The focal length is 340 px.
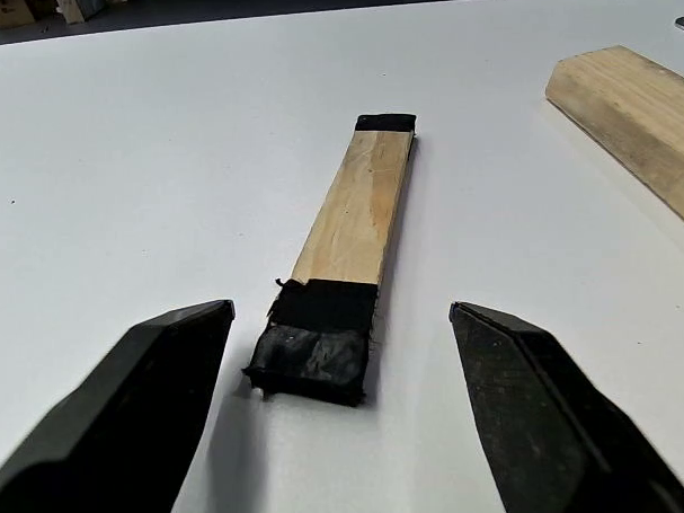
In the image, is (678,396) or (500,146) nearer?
(678,396)

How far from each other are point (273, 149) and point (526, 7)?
288mm

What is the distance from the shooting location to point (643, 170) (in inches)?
5.21

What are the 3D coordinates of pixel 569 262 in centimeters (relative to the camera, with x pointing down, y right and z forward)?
(0.2, 7.7, 11.4)

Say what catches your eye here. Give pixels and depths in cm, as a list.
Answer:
- short crossbar (356, 202): 12.9 cm

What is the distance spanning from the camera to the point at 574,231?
0.406ft

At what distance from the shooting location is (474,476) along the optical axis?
0.073 m

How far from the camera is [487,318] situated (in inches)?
3.02

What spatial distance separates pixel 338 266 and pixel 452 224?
52 millimetres

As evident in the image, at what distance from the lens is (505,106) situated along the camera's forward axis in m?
0.190

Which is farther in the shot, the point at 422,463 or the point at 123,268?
the point at 123,268

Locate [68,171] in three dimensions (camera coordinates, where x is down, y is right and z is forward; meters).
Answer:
(-0.043, -0.140, 0.182)

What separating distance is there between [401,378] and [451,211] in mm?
75

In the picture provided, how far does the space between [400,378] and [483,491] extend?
0.101ft

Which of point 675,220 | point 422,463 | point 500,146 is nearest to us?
point 422,463

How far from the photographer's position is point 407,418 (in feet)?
0.272

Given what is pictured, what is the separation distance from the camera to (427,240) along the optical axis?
0.128 m

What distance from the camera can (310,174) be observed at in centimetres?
16.3
